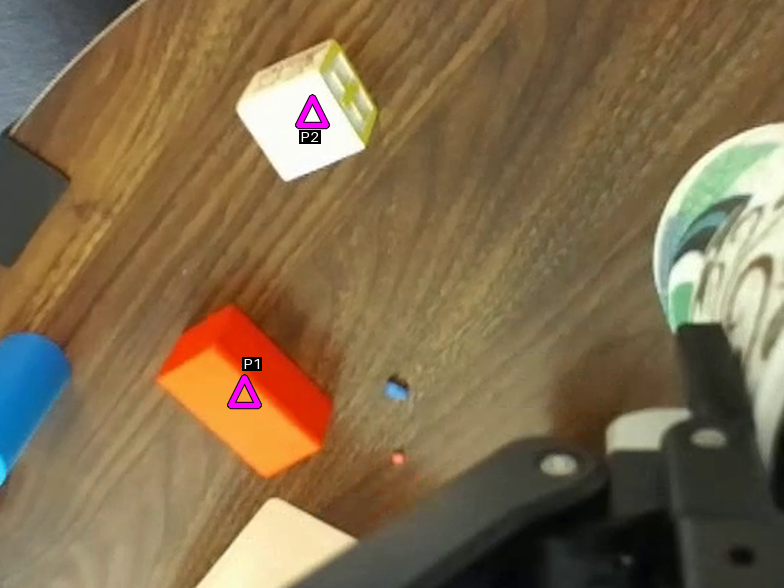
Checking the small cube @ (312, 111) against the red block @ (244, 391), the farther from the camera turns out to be the red block.
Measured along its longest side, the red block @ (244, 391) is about 6.7 cm.
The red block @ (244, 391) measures 3.9 cm across.
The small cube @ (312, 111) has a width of 3.9 cm.
